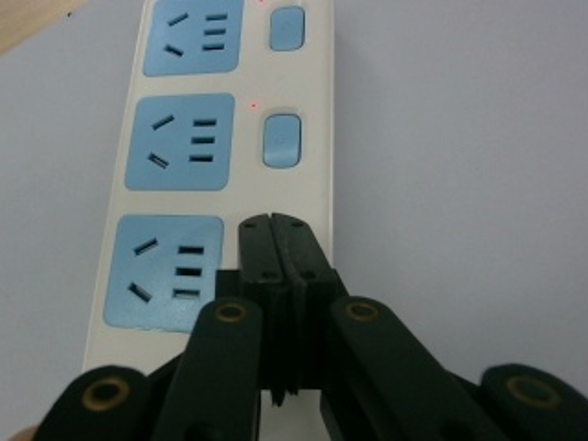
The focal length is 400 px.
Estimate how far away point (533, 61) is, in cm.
14.6
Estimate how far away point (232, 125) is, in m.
0.127
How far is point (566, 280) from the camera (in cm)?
12.3
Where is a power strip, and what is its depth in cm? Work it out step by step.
Pixel: (226, 149)
Endpoints: (116, 171), (331, 203)
Size in the image = sqrt((331 - 116)**2 + (203 - 171)**2) = 217 px
True size ~ 6.9 cm
Depth = focal length * true size / size in the image = 400 * 6.9 / 217 = 12.7 cm
